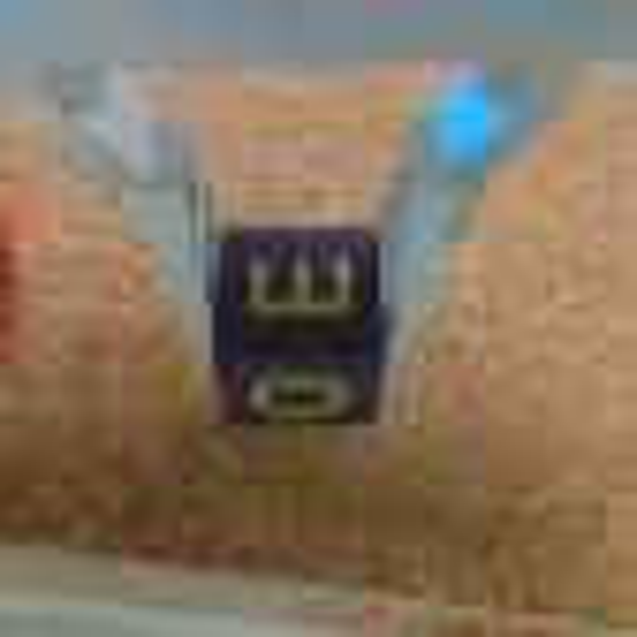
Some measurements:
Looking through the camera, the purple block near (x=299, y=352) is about 0.179 meters away.
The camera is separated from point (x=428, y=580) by 0.208 meters.
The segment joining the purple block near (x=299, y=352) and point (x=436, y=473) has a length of 0.069 meters.
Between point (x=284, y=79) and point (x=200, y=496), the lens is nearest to point (x=200, y=496).
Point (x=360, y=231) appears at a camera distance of 0.188 meters.
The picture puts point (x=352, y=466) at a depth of 0.222 meters.
